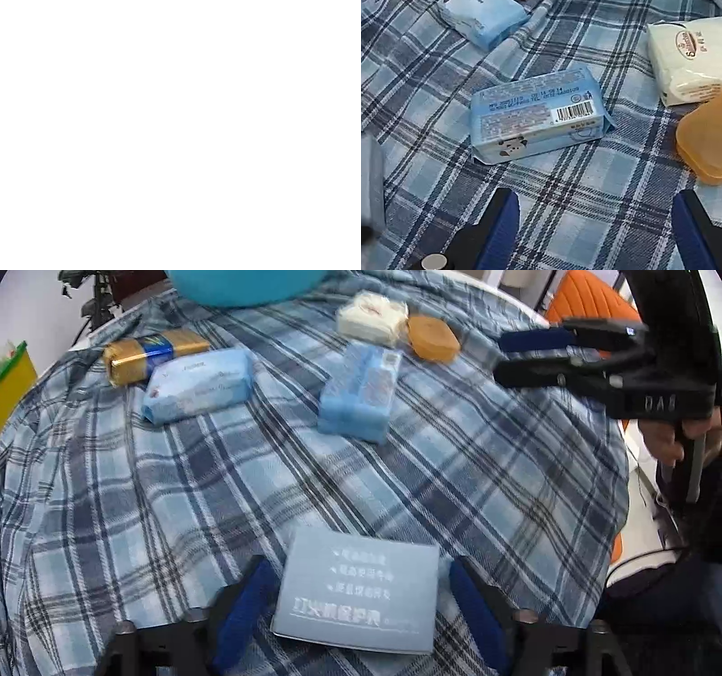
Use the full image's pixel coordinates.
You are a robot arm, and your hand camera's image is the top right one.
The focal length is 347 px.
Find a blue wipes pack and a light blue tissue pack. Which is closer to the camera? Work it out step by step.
Blue wipes pack: at (540, 114), depth ≈ 19.0 cm
Light blue tissue pack: at (484, 13), depth ≈ 24.7 cm
Depths: 19.0 < 24.7
Closer: blue wipes pack
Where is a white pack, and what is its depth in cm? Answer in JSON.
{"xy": [706, 58], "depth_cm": 20.9}
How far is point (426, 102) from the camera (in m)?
0.227
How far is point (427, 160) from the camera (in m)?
0.195
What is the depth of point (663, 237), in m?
0.163
